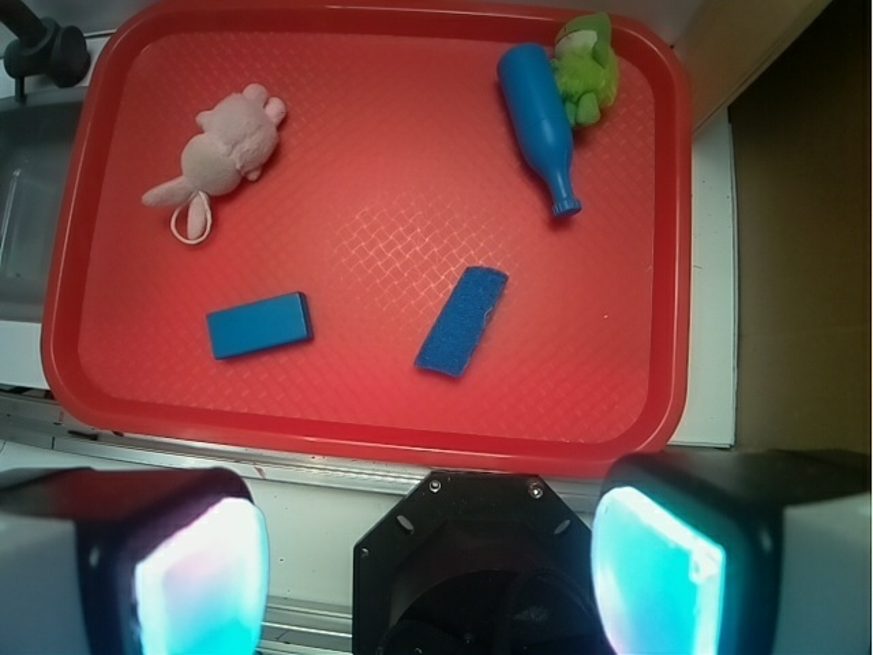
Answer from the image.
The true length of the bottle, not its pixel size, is 4.4 in.
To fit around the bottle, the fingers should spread 1.2 in.
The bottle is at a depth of 10.5 in.
